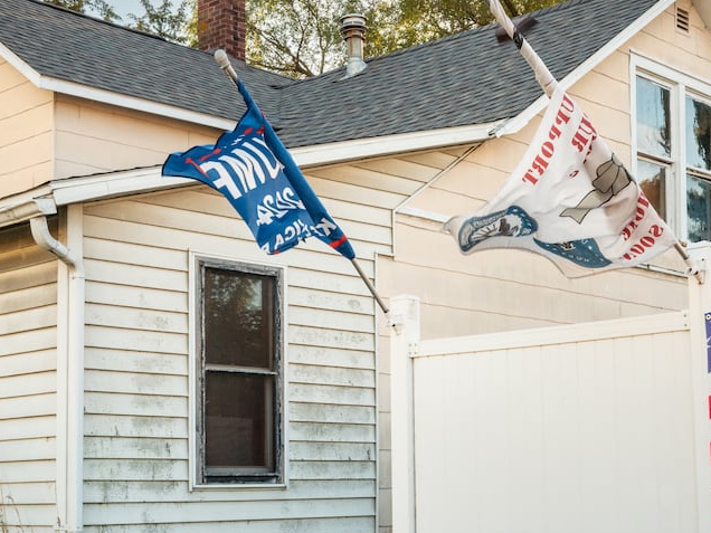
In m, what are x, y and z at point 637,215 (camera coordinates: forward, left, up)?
(5.94, -1.33, 0.24)

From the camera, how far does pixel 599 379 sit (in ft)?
21.0

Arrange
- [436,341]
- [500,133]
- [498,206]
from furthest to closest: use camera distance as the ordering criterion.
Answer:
1. [500,133]
2. [436,341]
3. [498,206]

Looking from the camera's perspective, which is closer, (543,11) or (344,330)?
(344,330)

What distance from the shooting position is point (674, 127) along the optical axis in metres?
12.7

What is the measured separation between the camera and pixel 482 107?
454 inches

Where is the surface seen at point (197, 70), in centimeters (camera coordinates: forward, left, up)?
(1387, 168, 210)

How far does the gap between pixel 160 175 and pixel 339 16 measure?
71.8 feet

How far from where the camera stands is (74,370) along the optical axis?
29.7 feet

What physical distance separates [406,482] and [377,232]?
3.70 metres

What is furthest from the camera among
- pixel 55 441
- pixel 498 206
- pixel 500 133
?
pixel 500 133

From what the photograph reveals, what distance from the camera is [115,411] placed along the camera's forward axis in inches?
365

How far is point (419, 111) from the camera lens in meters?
12.2

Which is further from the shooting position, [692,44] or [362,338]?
[692,44]

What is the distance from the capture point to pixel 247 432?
396 inches

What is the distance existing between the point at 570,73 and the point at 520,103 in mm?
537

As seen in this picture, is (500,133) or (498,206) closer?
(498,206)

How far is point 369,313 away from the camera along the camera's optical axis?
35.5 feet

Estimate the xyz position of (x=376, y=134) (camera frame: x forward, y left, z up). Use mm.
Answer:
(11732, -196, 1211)

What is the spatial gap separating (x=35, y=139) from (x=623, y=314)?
5585 mm

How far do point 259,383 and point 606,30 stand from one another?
15.8 feet

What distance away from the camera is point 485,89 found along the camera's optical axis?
12.1 metres

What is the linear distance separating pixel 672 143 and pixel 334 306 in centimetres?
426
